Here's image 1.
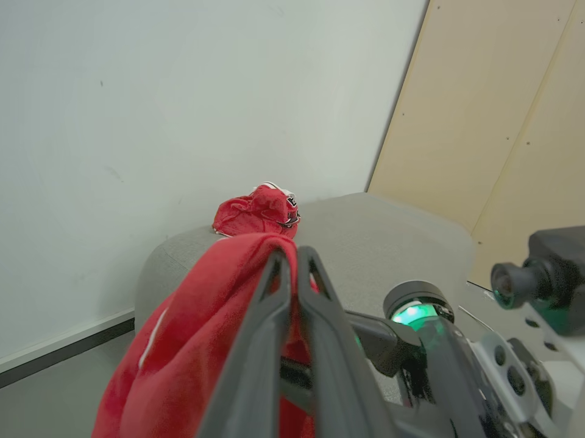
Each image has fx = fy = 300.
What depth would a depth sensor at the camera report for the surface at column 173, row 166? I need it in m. 0.68
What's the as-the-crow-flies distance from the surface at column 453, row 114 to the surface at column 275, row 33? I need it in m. 1.04
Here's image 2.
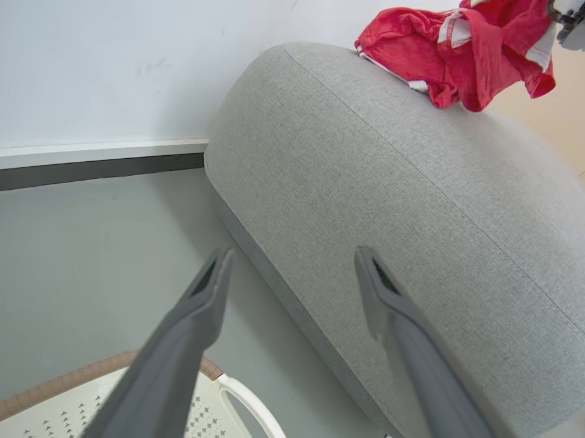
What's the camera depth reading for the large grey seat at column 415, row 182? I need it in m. 0.29
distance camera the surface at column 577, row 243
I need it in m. 0.30
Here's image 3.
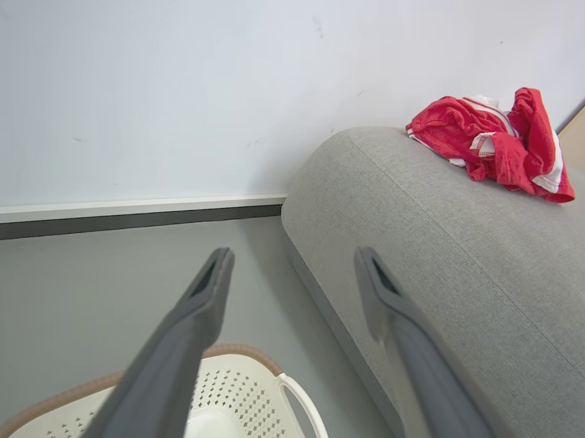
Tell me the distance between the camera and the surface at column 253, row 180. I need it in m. 0.66
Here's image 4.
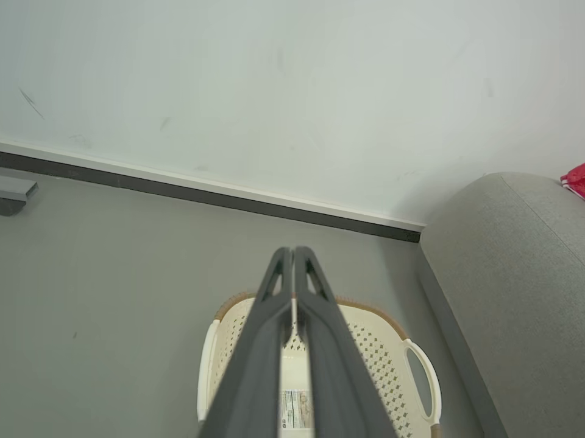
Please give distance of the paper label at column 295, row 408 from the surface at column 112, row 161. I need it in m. 0.59
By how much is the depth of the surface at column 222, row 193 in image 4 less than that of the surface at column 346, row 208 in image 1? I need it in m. 0.22
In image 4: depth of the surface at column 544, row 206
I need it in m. 0.49
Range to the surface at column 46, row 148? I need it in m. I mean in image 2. 0.40
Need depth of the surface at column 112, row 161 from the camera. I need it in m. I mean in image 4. 0.63
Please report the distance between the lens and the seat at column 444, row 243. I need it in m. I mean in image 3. 0.37
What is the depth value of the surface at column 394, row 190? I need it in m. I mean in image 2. 0.29
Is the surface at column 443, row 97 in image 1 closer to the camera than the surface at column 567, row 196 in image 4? No.
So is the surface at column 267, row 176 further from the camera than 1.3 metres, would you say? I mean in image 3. No.
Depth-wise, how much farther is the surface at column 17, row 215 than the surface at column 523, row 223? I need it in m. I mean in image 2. 0.10
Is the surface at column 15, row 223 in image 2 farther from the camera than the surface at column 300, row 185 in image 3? No.
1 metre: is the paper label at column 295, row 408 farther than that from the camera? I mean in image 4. No.
